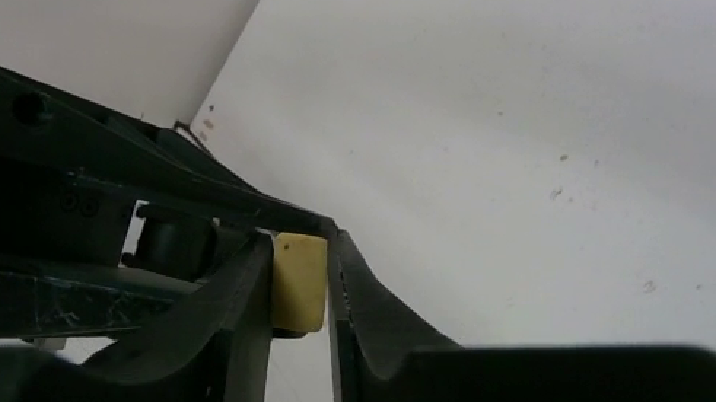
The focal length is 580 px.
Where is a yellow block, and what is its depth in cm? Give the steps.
Location: (298, 289)
Edges: (297, 331), (301, 235)
Span in the image = sqrt((301 - 297)^2 + (331 - 235)^2) = 96 px
Real span ≈ 2.3 cm
Distance from the camera = focal length * real span / span in the image = 580 * 2.3 / 96 = 13.9 cm
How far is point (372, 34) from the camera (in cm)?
61.7
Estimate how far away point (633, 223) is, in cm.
37.5
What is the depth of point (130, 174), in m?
0.143
